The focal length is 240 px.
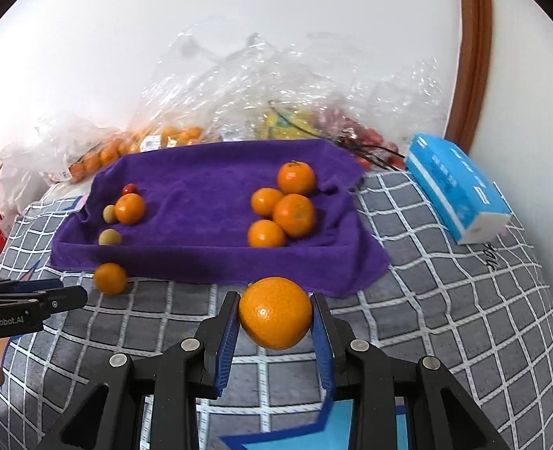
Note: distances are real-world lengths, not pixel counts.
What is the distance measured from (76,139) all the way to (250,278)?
0.412 metres

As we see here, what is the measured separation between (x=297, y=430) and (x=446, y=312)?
0.156 m

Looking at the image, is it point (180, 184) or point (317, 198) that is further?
point (180, 184)

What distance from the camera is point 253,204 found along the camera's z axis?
0.845ft

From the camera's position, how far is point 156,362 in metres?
0.067

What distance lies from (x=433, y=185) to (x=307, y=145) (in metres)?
0.182

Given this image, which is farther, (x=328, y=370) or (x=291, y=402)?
(x=291, y=402)

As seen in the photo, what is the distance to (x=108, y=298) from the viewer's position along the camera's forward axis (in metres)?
0.196

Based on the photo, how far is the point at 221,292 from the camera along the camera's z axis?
0.668 ft

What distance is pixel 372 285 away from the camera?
19.9cm

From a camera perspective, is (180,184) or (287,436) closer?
(287,436)

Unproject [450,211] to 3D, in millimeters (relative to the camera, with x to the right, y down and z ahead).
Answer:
(203, -19, 233)

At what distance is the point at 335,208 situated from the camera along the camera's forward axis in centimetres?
22.8

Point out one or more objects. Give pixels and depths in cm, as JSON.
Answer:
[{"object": "purple towel", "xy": [207, 205], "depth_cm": 28.7}, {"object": "blue tissue pack", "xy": [458, 189], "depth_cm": 21.7}]

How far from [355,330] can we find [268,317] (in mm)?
101

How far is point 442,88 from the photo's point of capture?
15.40 inches

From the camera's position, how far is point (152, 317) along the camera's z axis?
184 millimetres

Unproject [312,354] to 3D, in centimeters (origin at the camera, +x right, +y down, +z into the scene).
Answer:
(2.6, 9.4, 15.8)
